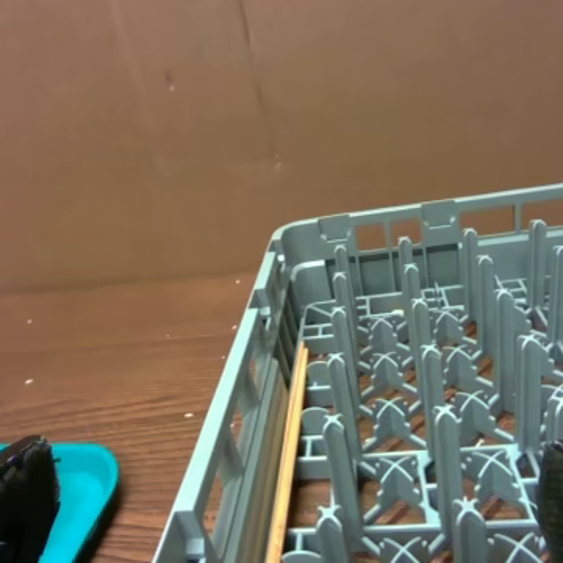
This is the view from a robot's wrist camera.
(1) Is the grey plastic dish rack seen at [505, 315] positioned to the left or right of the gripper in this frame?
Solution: Right.
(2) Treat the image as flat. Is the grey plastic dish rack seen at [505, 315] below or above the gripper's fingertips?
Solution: Above.
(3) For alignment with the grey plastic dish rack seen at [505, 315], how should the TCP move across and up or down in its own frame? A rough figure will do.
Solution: Right: 0.14 metres, then down: 0.10 metres.
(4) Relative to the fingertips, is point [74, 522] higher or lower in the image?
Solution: Lower.
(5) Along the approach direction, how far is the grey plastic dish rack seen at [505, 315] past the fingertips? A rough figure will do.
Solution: 0.24 metres.
